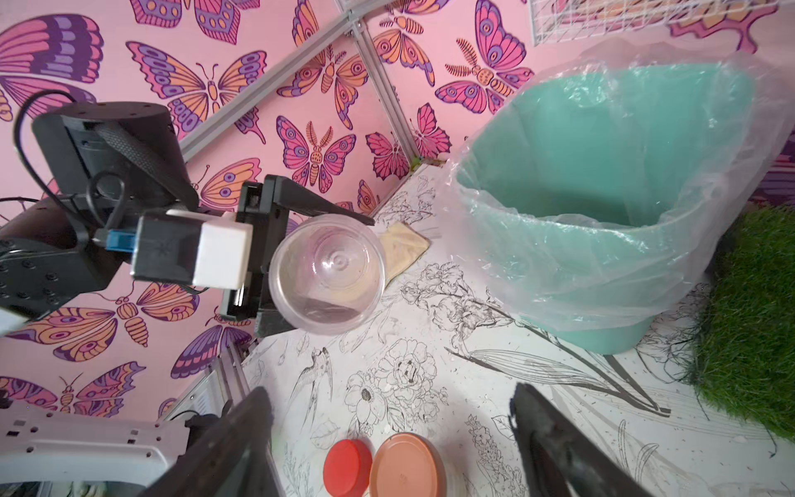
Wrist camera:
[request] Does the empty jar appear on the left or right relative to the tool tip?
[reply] left
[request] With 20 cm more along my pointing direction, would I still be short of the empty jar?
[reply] no
